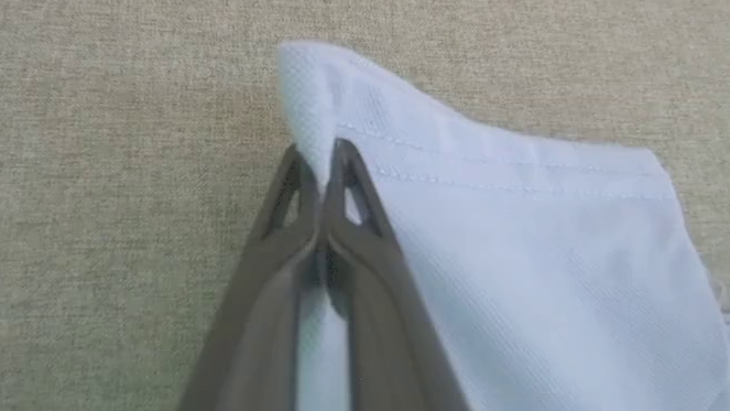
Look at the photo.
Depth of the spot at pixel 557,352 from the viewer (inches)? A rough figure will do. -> 6
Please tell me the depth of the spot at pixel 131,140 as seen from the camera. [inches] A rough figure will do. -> 5
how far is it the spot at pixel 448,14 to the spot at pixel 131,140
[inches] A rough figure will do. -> 4
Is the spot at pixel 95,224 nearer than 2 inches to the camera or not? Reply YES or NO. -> NO
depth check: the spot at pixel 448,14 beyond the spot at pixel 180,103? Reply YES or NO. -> YES
